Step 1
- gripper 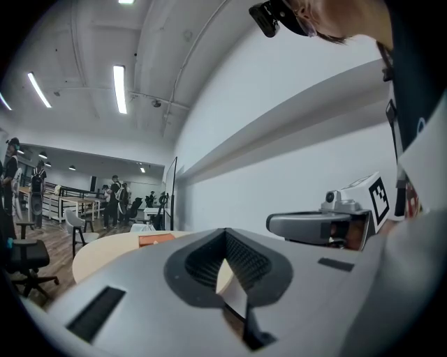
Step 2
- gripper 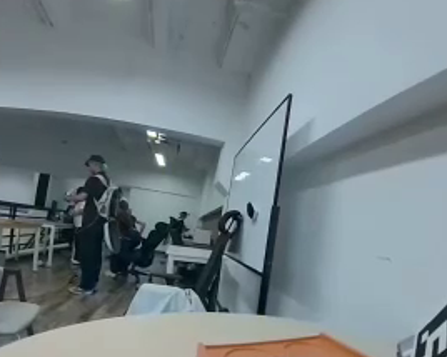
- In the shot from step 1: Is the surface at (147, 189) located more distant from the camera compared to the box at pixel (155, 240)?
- Yes.
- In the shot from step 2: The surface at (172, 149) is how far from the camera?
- Depth: 509.0 cm.
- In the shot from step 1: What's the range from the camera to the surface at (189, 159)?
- Approximately 134.6 cm.
